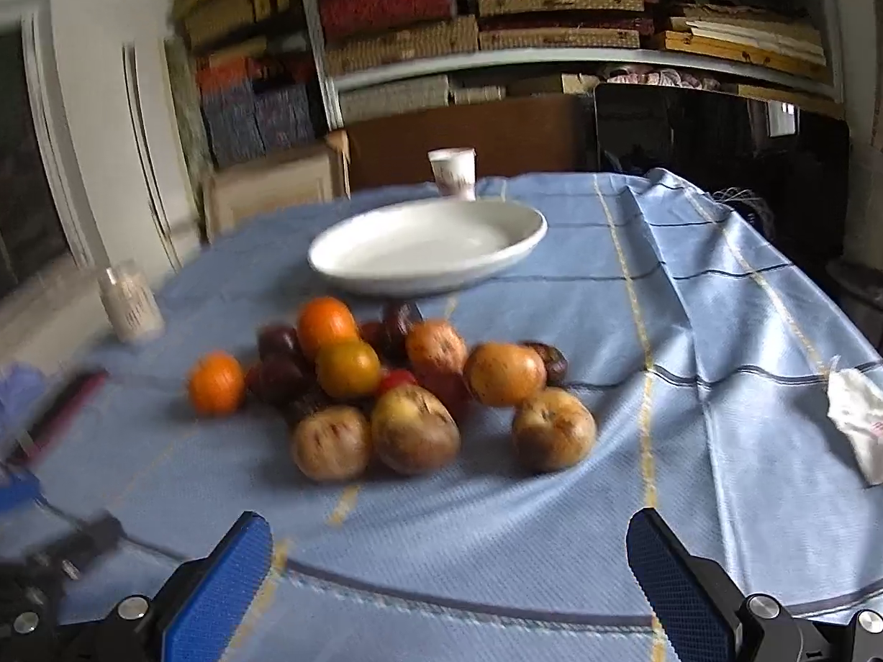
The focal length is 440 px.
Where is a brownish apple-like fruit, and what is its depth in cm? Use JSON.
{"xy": [554, 430], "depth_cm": 20.9}
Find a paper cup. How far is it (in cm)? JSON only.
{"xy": [454, 167], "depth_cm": 62.0}
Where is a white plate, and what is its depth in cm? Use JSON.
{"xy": [438, 245], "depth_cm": 50.2}
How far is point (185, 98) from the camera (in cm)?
129.7
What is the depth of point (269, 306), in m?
0.446
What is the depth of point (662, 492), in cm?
19.6
